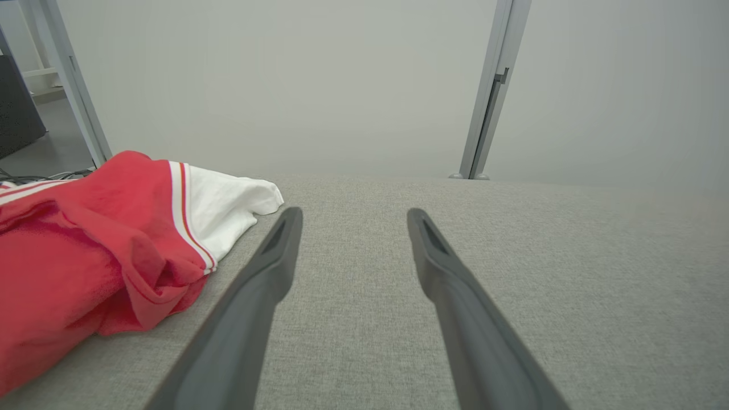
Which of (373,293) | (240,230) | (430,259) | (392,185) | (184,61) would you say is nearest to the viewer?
(430,259)

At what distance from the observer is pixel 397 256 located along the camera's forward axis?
270 millimetres

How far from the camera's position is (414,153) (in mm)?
725

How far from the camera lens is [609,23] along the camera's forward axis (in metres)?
0.56

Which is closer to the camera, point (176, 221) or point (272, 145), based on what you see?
point (176, 221)

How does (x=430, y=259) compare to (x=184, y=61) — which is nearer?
(x=430, y=259)

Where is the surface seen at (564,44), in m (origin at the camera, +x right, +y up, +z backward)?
(0.435, 0.330, -0.585)

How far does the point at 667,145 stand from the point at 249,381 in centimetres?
101.7

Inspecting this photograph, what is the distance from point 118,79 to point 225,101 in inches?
10.87

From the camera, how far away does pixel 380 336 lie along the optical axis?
201mm

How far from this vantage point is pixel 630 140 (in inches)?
26.49

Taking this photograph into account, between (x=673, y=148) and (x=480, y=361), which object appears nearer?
(x=480, y=361)

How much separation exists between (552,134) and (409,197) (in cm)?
53.4

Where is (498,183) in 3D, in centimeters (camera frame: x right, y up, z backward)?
(20.6, 2.0, -42.4)

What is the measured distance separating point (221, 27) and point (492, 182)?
0.64 metres

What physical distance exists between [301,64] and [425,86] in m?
0.29

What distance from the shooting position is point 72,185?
218mm

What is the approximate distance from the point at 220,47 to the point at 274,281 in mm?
715

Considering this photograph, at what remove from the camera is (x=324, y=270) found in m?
0.25

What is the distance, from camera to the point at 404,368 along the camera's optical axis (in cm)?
18.3

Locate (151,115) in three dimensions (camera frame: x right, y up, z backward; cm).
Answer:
(-55.2, 21.1, -71.4)

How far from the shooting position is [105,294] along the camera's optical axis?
16.1 centimetres

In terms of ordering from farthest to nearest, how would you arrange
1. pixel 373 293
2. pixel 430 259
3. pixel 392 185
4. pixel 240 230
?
pixel 392 185 > pixel 240 230 > pixel 373 293 > pixel 430 259
